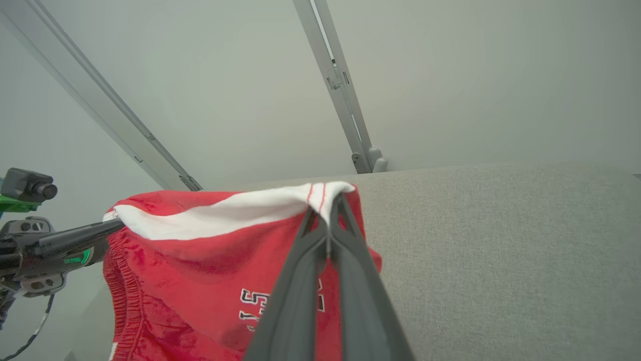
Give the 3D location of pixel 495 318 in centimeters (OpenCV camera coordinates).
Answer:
(19.2, 15.1, 26.1)

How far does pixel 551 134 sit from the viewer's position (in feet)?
2.003

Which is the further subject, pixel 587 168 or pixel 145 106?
pixel 145 106

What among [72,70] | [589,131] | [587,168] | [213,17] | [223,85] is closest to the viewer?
[587,168]

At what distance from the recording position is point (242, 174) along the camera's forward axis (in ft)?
3.901

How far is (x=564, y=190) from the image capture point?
0.346 m

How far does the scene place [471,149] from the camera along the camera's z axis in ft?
2.357

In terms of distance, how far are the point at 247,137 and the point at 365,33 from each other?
0.598 metres

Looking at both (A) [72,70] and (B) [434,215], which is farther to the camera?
(A) [72,70]

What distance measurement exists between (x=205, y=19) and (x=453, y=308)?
90.9cm

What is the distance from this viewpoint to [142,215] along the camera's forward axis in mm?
229

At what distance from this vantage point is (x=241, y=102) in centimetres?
88.4

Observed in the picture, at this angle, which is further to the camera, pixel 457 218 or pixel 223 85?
pixel 223 85

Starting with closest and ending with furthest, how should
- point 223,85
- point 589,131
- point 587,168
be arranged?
point 587,168 → point 589,131 → point 223,85

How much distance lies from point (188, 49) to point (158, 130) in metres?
0.542

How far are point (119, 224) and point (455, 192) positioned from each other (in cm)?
46.9

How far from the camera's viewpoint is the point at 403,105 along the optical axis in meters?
0.701

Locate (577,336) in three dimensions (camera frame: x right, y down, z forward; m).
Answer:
(0.253, 0.153, 0.225)

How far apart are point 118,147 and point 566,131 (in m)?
1.686

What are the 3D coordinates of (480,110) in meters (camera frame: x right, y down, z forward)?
(0.421, -0.182, 0.636)

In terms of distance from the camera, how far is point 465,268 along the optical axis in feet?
1.020

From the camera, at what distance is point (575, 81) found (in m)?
0.519

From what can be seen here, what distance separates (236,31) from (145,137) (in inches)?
33.17
